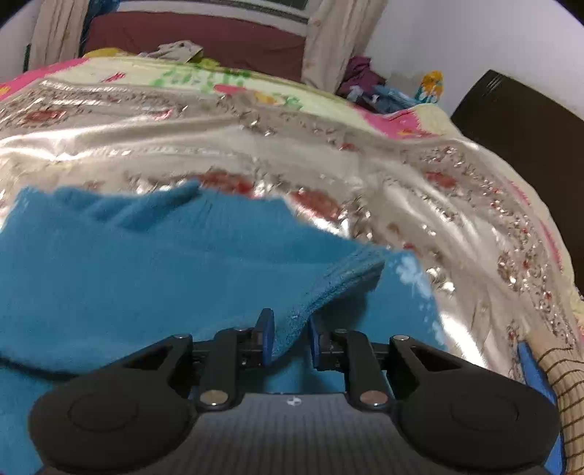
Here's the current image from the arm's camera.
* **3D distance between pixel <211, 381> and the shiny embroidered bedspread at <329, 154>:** 20.1 in
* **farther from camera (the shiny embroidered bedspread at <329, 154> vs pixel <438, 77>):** Pixel <438, 77>
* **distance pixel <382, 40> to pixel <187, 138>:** 78.3 in
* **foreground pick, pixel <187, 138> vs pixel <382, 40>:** Pixel <187, 138>
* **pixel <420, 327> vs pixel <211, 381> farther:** Pixel <420, 327>
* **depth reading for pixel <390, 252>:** 11.7 in
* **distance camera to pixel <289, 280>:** 9.1 in
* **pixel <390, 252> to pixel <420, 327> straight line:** 3.8 in
